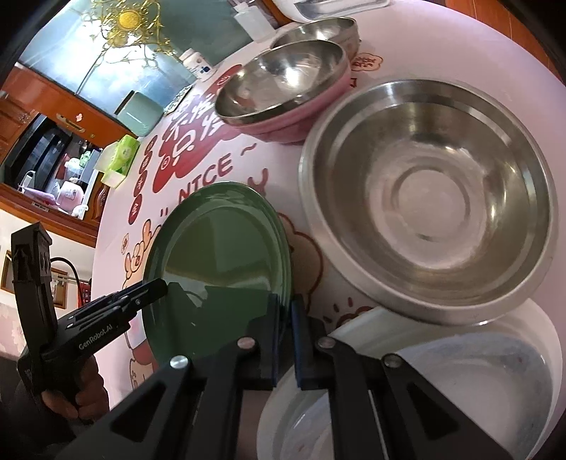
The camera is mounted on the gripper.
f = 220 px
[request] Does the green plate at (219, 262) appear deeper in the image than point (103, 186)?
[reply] no
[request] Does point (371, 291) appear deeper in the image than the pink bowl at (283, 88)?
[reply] no
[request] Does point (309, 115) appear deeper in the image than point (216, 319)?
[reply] no
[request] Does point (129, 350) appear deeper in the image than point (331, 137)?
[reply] yes
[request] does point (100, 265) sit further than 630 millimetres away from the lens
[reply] no
